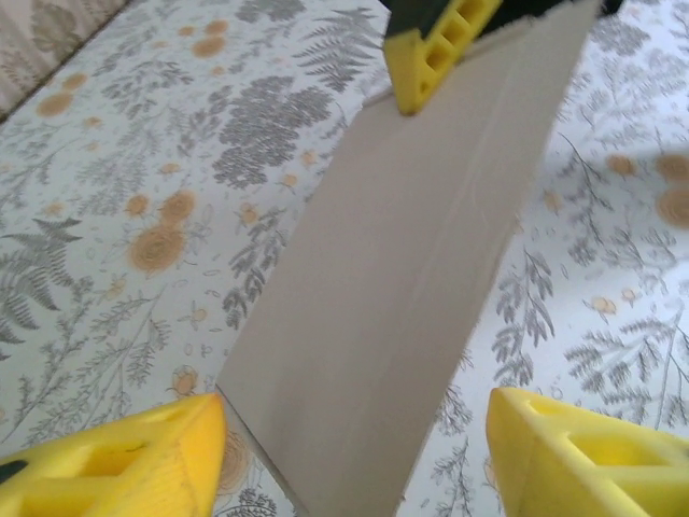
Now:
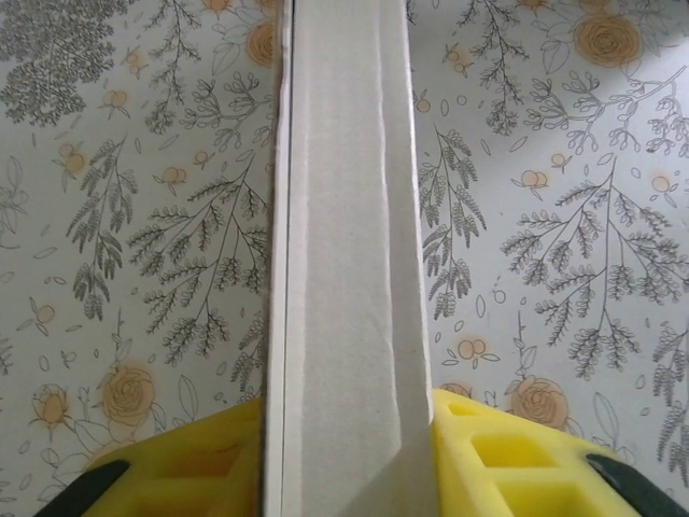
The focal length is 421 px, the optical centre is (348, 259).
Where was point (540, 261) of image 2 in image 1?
[600, 374]
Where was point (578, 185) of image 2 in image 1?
[644, 319]
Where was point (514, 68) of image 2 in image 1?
[599, 216]
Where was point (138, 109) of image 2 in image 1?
[302, 190]
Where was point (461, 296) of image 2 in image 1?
[522, 385]
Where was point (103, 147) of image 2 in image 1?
[271, 210]
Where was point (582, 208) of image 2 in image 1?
[646, 339]
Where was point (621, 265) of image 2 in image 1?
[678, 396]
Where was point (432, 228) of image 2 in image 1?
[507, 324]
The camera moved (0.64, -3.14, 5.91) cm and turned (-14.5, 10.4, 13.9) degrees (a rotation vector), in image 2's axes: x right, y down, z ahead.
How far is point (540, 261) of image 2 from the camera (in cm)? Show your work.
Same point in image 1: (600, 374)
Lens distortion: small
Without the rotation = (600, 374) rotated by (14.5, -10.4, -13.9) degrees = (508, 212)
Disparity in y = 212 - 261 = -49 px
Pixels from centre = 212 - 259 = -47 px
Depth = (focal length × move down - pixels from centre × move ahead) / disparity = (421 × (-3.14) - (-47) × 5.91) / (-49) = (-1321.94 - (-277.77)) / (-49) = -1044.17 / (-49) = 21.3 cm
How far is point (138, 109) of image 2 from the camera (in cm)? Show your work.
Same point in image 1: (302, 190)
Lens distortion: small
Without the rotation = (302, 190) rotated by (14.5, -10.4, -13.9) degrees = (185, 94)
Disparity in x = 185 - 138 = 47 px
Pixels from centre = 185 - 348 = -163 px
Depth = (focal length × move right - pixels from centre × move ahead) / disparity = (421 × 0.64 - (-163) × 5.91) / 47 = (269.44 - (-963.33)) / 47 = 1232.77 / 47 = 26.2 cm
